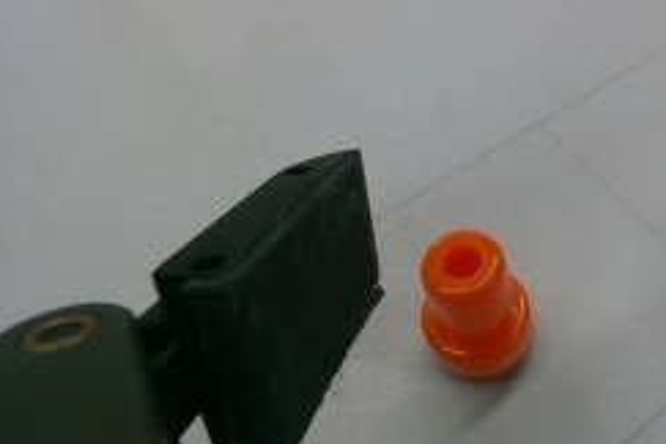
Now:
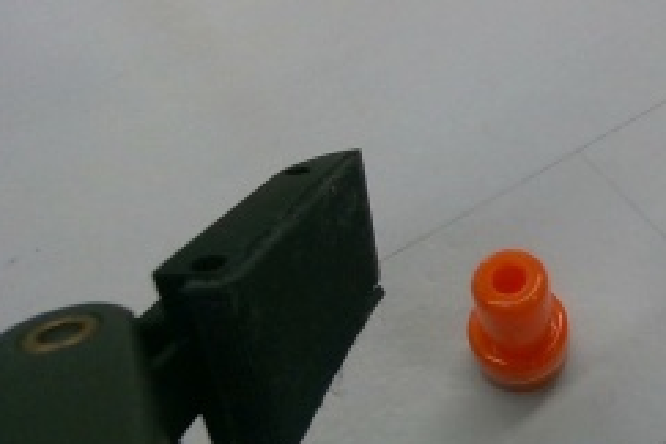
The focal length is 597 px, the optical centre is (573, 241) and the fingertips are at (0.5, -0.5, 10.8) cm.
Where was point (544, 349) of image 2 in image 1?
[504, 337]
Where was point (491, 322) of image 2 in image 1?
[445, 310]
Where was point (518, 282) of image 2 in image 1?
[472, 266]
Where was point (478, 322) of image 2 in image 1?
[431, 310]
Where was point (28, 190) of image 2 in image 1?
out of view
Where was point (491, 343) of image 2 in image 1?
[447, 333]
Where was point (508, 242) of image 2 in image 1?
[464, 223]
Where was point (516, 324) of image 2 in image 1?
[472, 312]
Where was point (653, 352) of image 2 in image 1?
[623, 335]
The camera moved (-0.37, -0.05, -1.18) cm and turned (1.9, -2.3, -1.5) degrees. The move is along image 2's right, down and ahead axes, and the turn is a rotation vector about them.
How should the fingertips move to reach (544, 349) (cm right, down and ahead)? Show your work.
Match in image 1: (504, 337)
Lens distortion: small
Corrected for the turn = (504, 337) rotated by (-1.9, 2.3, 1.5) degrees = (525, 355)
Shift in x = 525 - 544 = -19 px
Pixels from centre = 525 - 573 = -48 px
Depth = (focal length * move right - pixels from centre * move ahead) / shift = (597 * (-0.37) - (-48) * (-1.18)) / (-19) = (-220.89 - 56.64) / (-19) = -277.53 / (-19) = 14.6 cm
Right of the camera = (x - centre x) * depth / focal length = (544 - 573) * 14.6 / 597 = -0.7 cm
Down from the camera = (y - centre y) * depth / focal length = (349 - 241) * 14.6 / 597 = 2.6 cm
From the fingertips = (right, down, depth) - fingertips = (-0.7, 2.6, 14.6) - (0.5, -0.5, 10.8) = (-1.2, 3.1, 3.8) cm
Would closing now pinch that exact spot? no
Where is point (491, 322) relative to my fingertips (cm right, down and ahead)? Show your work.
Match in image 1: (445, 310)
Lens distortion: small
Corrected for the turn = (445, 310) rotated by (-1.9, 2.3, 1.5) degrees = (467, 326)
Shift in x = 467 - 491 = -24 px
Pixels from centre = 467 - 573 = -106 px
Depth = (focal length * move right - pixels from centre * move ahead) / shift = (597 * (-0.37) - (-106) * (-1.18)) / (-24) = (-220.89 - 125.08) / (-24) = -345.97 / (-24) = 14.4 cm
Right of the camera = (x - centre x) * depth / focal length = (491 - 573) * 14.4 / 597 = -2.0 cm
Down from the camera = (y - centre y) * depth / focal length = (322 - 241) * 14.4 / 597 = 2.0 cm
From the fingertips = (right, down, depth) - fingertips = (-2.0, 2.0, 14.4) - (0.5, -0.5, 10.8) = (-2.5, 2.5, 3.6) cm
Would closing now pinch that exact spot? no
